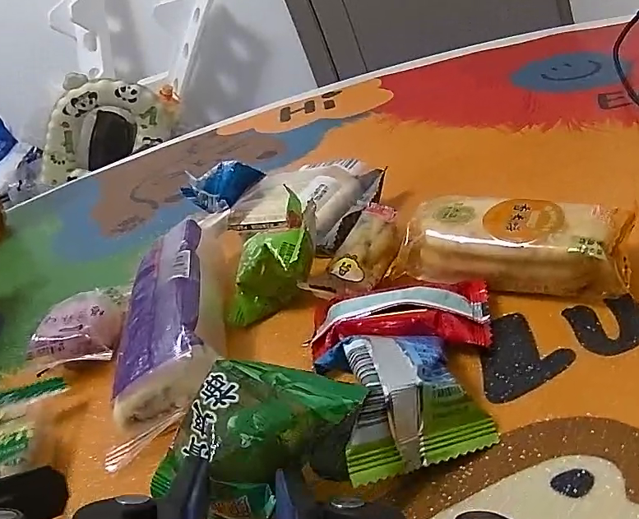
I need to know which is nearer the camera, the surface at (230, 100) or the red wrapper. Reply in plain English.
The red wrapper sits closer.

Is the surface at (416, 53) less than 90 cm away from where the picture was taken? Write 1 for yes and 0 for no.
0

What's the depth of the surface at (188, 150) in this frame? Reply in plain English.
That's 51.9 cm.

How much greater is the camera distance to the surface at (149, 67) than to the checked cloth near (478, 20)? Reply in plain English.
I can't find the checked cloth in this picture.

